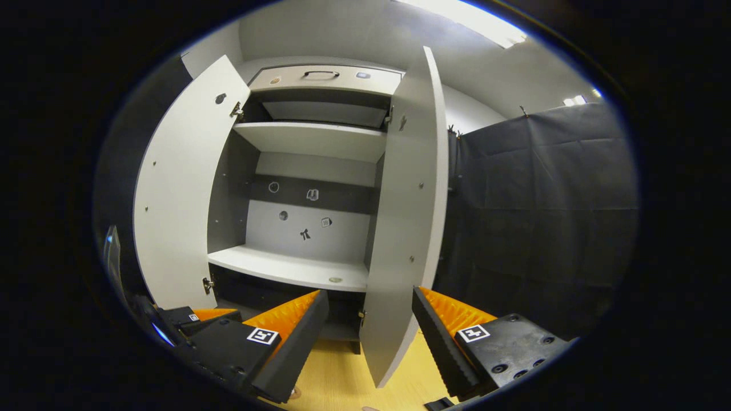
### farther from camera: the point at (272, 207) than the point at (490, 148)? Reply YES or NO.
NO

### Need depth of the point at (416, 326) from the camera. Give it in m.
0.164

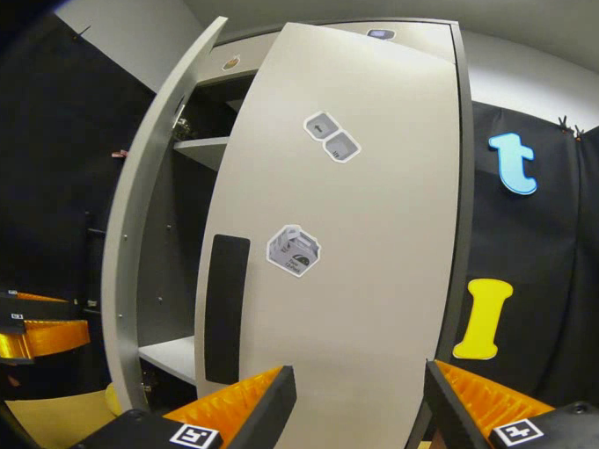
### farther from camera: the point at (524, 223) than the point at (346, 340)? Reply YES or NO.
YES

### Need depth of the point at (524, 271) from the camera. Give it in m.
0.664

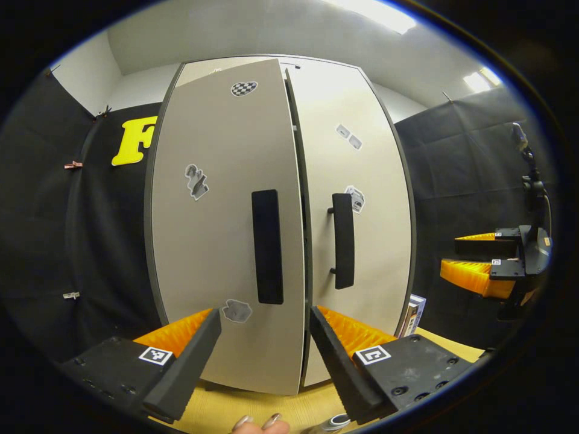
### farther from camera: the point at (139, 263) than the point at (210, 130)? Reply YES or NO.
YES

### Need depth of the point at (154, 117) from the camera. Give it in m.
0.671

